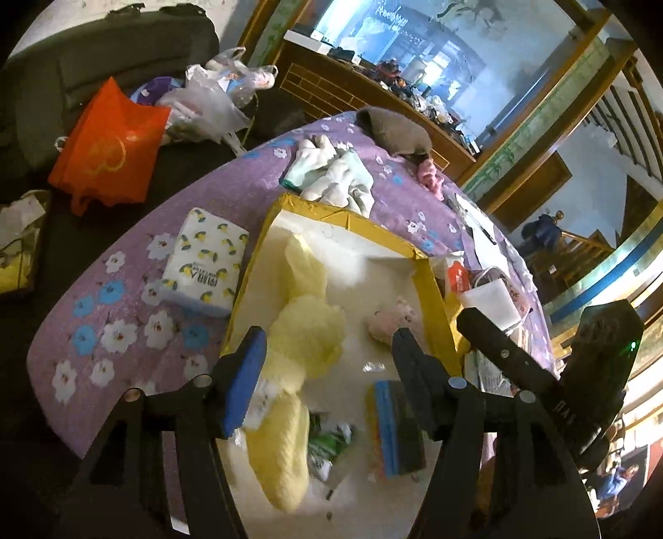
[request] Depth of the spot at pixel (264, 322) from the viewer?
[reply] Around 17.6 cm.
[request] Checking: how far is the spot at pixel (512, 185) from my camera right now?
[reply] Roughly 109.2 cm from the viewpoint.
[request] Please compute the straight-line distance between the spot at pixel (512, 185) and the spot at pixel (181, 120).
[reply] About 157.4 cm apart.
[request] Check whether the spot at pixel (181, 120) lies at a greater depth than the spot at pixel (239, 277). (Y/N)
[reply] Y
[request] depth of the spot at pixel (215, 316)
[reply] It's 16.5 cm away.
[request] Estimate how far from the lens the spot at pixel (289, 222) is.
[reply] It's 25.4 cm away.
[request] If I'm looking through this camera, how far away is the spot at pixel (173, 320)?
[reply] That's 14.9 cm.
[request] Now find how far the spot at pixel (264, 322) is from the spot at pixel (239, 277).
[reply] About 4.1 cm apart.
